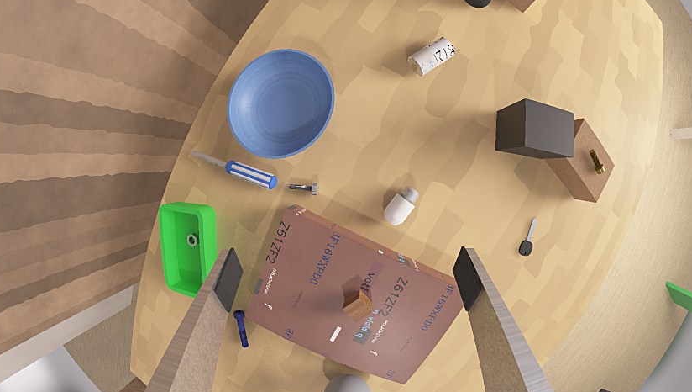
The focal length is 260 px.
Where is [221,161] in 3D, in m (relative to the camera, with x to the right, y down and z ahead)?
(-0.153, -0.043, 0.297)

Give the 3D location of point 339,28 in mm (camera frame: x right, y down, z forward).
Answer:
(-8, -205, 279)

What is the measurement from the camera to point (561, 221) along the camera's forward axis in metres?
0.28

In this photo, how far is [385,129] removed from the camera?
0.942 feet

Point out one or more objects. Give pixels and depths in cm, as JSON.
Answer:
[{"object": "bowl", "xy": [280, 103], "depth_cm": 29.1}, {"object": "book", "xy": [333, 272], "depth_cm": 27.4}, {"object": "battery", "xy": [431, 56], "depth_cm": 24.9}, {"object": "cube", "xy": [358, 306], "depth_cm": 25.2}, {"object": "plug", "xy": [401, 206], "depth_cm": 27.0}, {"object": "screwdriver", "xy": [242, 171], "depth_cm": 29.0}]

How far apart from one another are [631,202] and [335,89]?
0.51m

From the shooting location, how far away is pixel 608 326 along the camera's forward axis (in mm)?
1152

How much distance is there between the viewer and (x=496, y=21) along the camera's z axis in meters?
0.26

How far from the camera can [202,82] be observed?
1.786ft

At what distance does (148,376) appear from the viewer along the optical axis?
15.01 inches

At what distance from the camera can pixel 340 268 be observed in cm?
27.3

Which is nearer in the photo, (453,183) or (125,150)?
(453,183)

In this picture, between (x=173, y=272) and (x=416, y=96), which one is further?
(x=173, y=272)

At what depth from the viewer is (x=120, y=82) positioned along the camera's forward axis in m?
0.32

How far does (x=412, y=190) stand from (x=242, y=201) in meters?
0.20

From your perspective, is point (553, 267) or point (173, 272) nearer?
point (553, 267)

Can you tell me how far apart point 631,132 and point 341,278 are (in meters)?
0.52

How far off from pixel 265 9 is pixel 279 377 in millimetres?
535
